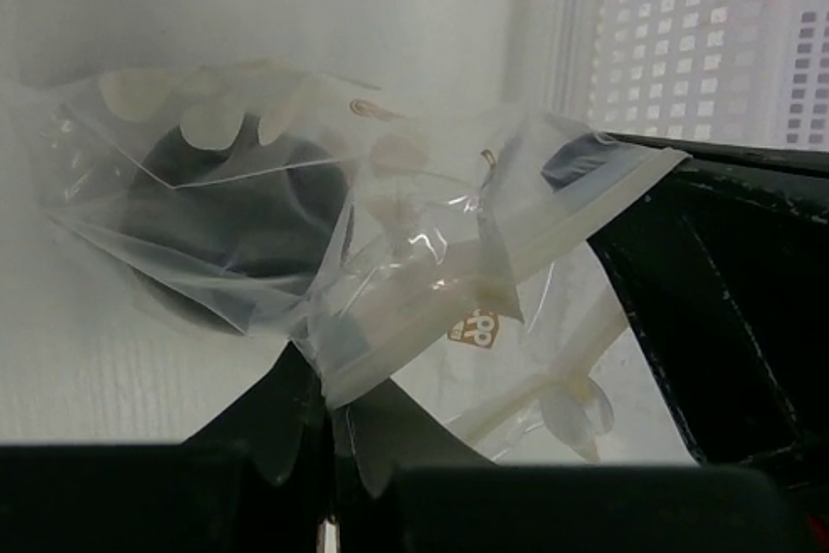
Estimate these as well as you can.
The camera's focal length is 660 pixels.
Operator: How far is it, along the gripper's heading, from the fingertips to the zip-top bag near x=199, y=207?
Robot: Around 6.9 cm forward.
